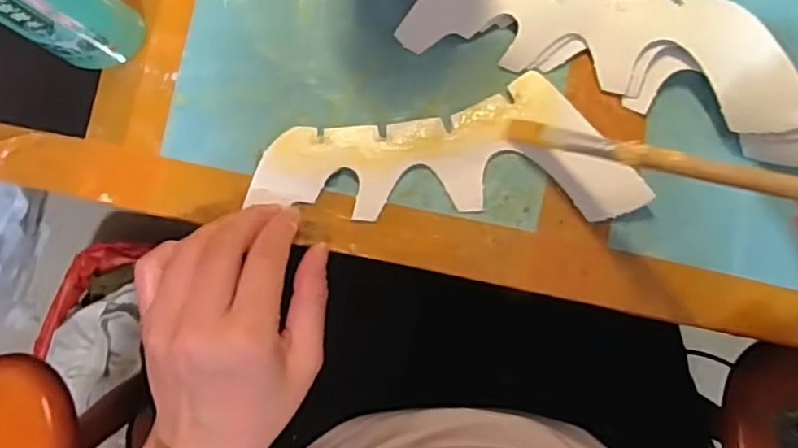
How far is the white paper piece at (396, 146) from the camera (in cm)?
35.9
